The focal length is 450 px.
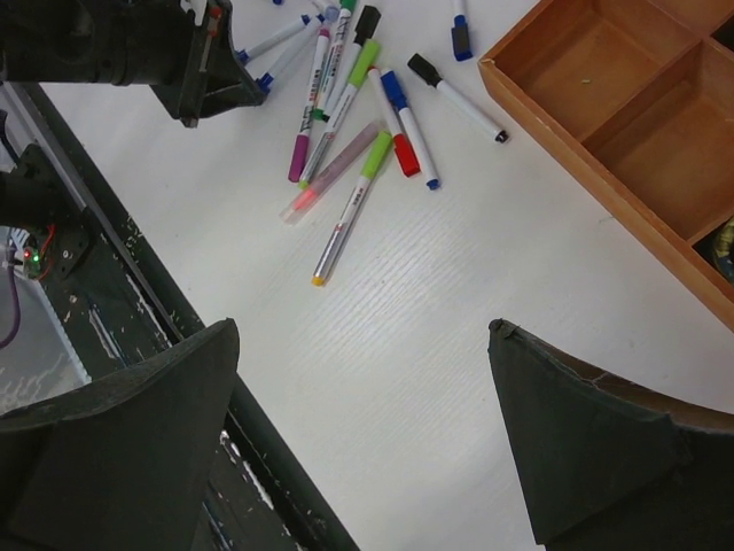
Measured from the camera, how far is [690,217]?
0.277 meters

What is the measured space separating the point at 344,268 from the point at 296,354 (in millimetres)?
87

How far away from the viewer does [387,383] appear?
13.85 inches

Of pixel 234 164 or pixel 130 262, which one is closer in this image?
pixel 234 164

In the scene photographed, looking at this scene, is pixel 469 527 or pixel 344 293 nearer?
pixel 469 527

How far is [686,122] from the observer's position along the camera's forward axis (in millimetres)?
282

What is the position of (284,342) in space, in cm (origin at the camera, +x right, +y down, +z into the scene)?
(-7.2, 5.8, 39.5)

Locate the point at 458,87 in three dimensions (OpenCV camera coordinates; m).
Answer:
(0.072, -0.149, 0.351)

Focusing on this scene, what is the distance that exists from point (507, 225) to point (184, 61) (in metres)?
0.262

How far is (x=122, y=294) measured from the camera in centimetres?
48.7

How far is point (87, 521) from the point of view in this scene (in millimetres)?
71

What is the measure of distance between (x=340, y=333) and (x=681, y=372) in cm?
23.9

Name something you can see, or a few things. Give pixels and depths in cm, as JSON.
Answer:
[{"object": "wooden compartment tray", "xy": [574, 149], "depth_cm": 26.5}]

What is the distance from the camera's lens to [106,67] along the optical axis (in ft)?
0.934

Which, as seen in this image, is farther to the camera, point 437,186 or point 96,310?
point 96,310

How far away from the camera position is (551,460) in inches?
3.95

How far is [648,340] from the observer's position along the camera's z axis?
28.2cm

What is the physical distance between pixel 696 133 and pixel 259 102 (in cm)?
34.6
